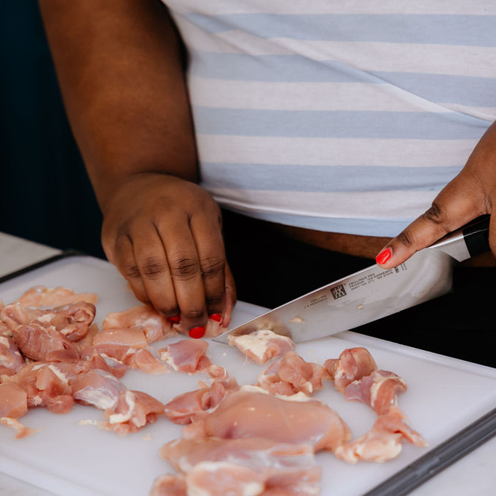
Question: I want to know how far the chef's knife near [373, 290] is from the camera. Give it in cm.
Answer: Around 99.5 centimeters.

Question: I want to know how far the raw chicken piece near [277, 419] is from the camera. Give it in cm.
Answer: Around 84.7 centimeters.

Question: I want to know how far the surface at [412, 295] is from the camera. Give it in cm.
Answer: Around 101.1 centimeters.

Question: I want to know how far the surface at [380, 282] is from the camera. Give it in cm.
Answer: Around 99.1 centimeters.

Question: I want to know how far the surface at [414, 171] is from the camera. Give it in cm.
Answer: Around 107.3 centimeters.

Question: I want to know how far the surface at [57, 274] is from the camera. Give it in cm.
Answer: Around 115.9 centimeters.

